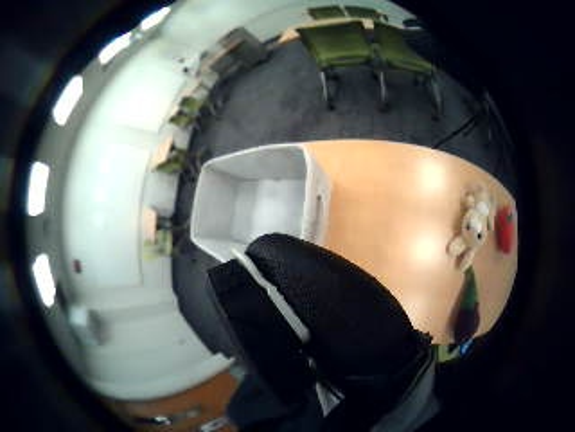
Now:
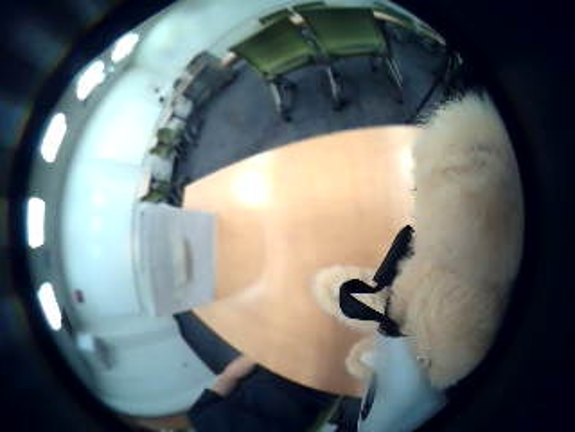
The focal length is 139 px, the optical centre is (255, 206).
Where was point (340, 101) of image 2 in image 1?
[385, 105]
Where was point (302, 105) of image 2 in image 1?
[346, 98]
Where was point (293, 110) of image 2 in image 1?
[337, 101]
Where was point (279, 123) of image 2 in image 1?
[321, 110]
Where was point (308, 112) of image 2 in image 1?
[351, 107]
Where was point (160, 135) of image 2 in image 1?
[183, 105]
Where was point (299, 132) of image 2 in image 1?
[342, 123]
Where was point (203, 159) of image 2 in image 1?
[228, 134]
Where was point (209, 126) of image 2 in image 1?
[237, 102]
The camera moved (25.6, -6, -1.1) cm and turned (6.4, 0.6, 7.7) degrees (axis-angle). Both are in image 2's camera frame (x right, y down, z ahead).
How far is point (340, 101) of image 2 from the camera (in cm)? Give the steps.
Same point in image 1: (385, 105)
Lens distortion: too large to triangulate
Depth by eye ≈ 78.2 cm
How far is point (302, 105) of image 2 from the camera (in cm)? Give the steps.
Same point in image 1: (346, 98)
Lens distortion: too large to triangulate
Depth by eye ≈ 103.8 cm
